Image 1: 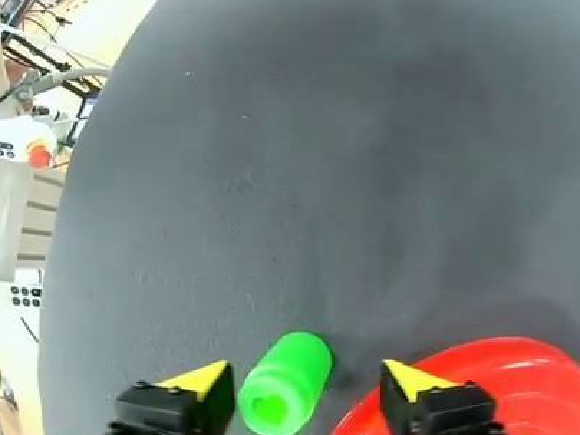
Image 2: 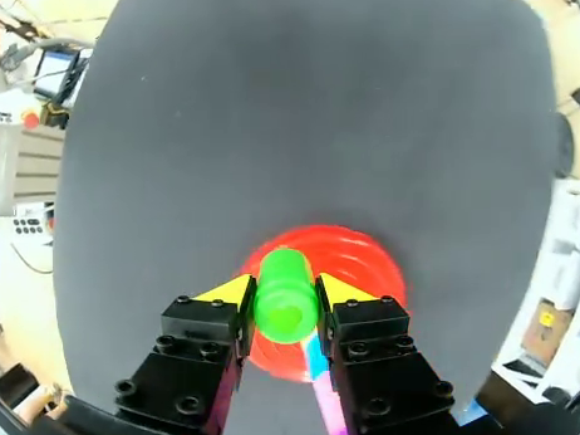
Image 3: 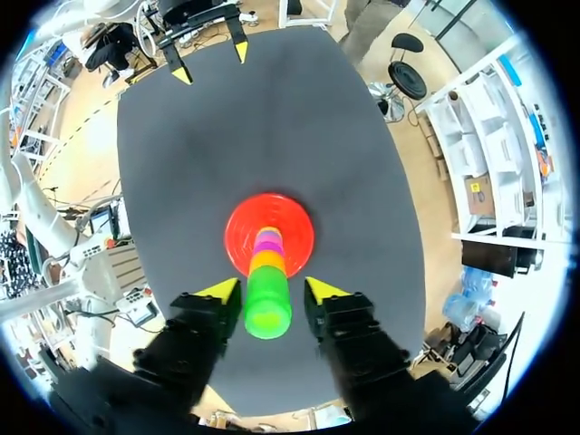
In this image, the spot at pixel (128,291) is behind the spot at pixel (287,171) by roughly 66mm.
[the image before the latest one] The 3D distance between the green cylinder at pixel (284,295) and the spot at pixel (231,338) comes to 26mm.
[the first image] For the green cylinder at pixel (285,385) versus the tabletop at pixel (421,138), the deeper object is the tabletop.
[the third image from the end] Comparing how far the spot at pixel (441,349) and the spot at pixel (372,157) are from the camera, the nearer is the spot at pixel (441,349).
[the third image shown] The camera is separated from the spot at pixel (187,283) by 370mm.
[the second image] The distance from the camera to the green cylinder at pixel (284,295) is 94mm.
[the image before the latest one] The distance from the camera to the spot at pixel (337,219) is 238mm.
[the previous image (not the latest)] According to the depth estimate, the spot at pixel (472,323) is 266mm from the camera.
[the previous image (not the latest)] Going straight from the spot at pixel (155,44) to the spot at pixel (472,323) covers 498mm.
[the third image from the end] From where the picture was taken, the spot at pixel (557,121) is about 111mm away.
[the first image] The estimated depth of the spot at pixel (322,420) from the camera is 116mm.
